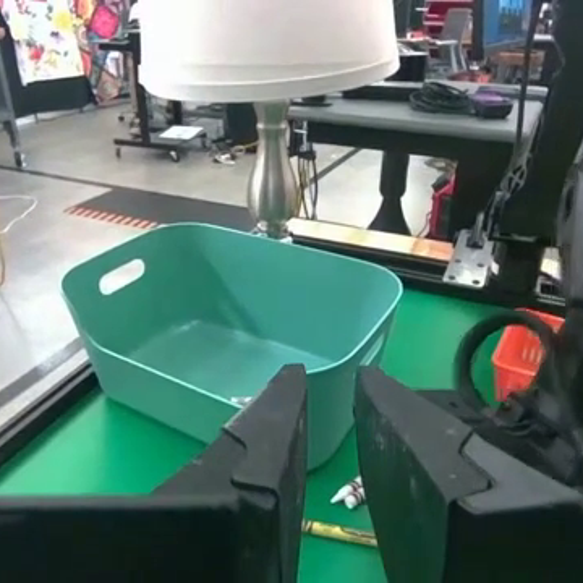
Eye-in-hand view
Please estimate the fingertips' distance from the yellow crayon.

approx. 11.6 in

